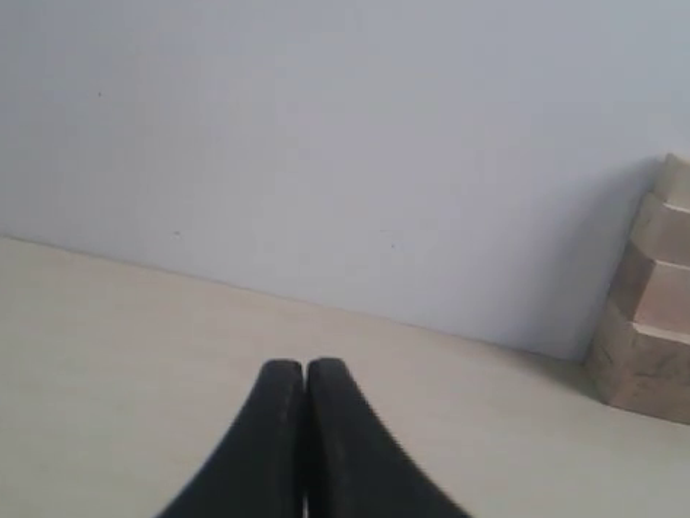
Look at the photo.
**Question:** I'd like the distance from the camera to the spot at pixel (336, 488).
a. 14.2 inches
b. 3.2 inches
c. 8.6 inches
d. 5.2 inches
**Answer:** b

**Question:** In this picture, how far from the camera is the spot at pixel (385, 117)?
a. 11.8 inches
b. 25.1 inches
**Answer:** b

**Question:** I'd like the distance from the camera to the spot at pixel (603, 229).
a. 26.5 inches
b. 56.4 inches
c. 12.4 inches
d. 5.8 inches
**Answer:** a

**Question:** From the camera's point of view, is the spot at pixel (188, 469) more than 30 inches away?
a. No
b. Yes
**Answer:** a

